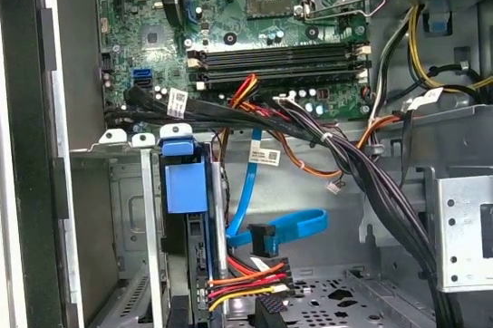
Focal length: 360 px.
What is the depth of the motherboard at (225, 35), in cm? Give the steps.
Physical size ~ 24.4 cm
Opposite edges: (100, 35), (366, 35)
Size in the image = 366 - 100 = 266 px
Depth = focal length * physical size / size in the image = 360 * 24.4 / 266 = 33.0 cm
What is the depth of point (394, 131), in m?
0.288
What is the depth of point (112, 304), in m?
0.287
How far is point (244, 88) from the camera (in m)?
0.268
